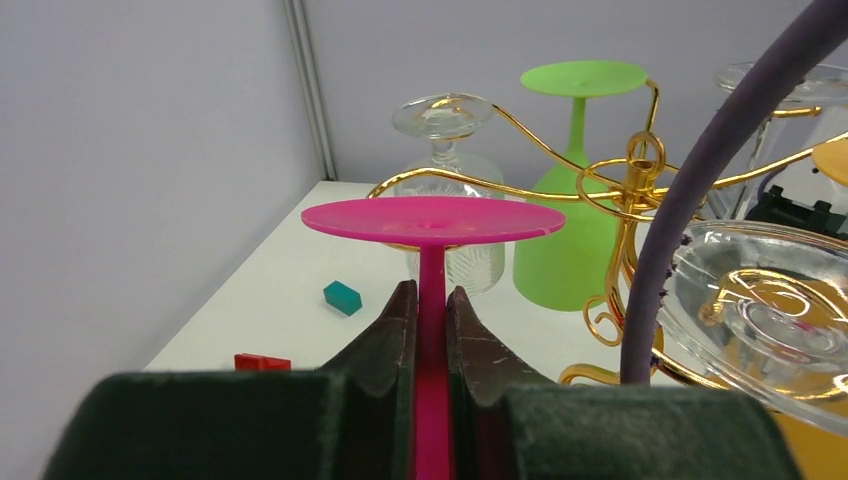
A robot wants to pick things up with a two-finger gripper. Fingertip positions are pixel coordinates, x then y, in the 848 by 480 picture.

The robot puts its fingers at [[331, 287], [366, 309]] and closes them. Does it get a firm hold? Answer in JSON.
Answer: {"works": true}

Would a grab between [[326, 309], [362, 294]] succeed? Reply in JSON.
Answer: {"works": true}

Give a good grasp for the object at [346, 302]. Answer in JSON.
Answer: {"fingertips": [[319, 311], [351, 283]]}

